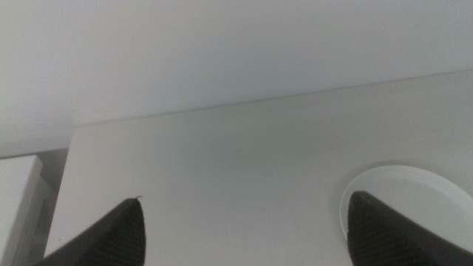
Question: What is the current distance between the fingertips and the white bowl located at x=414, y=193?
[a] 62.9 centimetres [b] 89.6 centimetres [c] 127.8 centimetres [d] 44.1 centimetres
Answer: [d]

